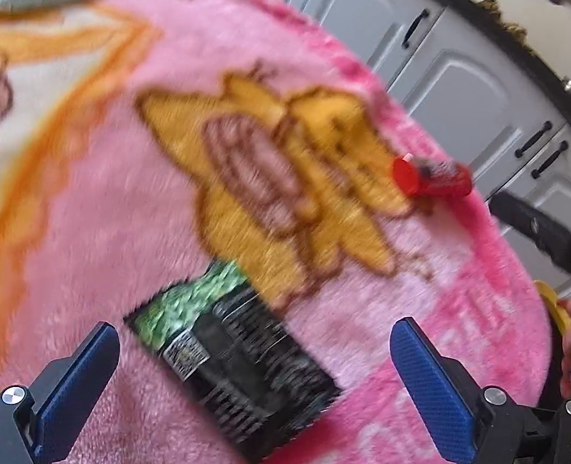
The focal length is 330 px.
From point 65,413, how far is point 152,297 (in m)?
0.063

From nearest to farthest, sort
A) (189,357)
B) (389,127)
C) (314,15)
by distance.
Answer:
(189,357)
(389,127)
(314,15)

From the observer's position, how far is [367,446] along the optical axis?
0.131 m

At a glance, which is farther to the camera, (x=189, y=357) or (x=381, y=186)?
(x=381, y=186)

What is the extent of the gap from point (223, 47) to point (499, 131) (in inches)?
27.30

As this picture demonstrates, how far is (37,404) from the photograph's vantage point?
5.7 centimetres

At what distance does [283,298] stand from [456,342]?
12.8cm

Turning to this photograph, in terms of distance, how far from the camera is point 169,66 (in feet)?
0.726

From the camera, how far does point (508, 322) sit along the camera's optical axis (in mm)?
224

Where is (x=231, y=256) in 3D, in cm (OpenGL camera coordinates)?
(-2.6, -1.1, -15.8)

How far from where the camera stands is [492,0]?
0.773 m

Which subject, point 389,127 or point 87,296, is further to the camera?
point 389,127

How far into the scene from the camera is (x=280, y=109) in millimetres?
244

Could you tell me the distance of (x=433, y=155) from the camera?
0.319 m

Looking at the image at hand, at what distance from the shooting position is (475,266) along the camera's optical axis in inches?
9.83

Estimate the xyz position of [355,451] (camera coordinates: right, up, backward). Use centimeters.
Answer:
(3.5, -10.1, -12.8)

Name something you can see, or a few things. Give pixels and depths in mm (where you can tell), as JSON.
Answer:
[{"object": "red can", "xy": [432, 176], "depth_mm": 245}, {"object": "yellow bin", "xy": [552, 303]}, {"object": "pink blanket", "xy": [77, 195], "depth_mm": 138}]

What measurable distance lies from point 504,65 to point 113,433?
0.882 m
